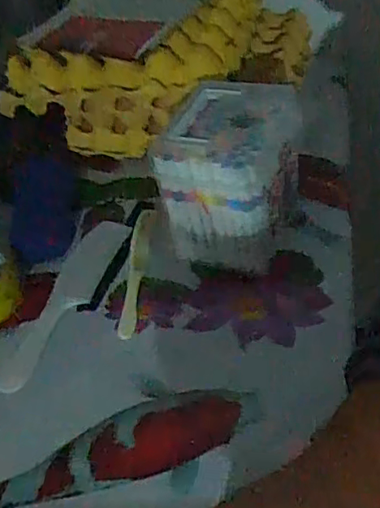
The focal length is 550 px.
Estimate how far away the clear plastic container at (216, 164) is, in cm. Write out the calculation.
Endpoints: (229, 82), (229, 268)
Physical size ~ 19.6 cm
Size in pixels = 268 - 82 = 186 px
Distance = focal length * physical size / size in pixels = 550 * 19.6 / 186 = 58.0 cm
